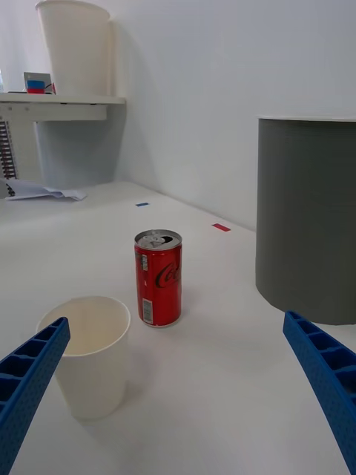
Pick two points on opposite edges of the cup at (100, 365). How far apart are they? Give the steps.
True span ≈ 9.6 cm
Opposite edges: (74, 299), (117, 405)
Span in pixels = √((117 − 74)² + (405 − 299)²) = 114 px
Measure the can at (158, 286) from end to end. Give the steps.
True span ≈ 11.1 cm
Opposite edges: (158, 229), (158, 326)
Span in pixels = 326 − 229 = 97 px
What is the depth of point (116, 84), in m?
0.954
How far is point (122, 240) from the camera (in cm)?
56.5
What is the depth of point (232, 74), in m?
0.569
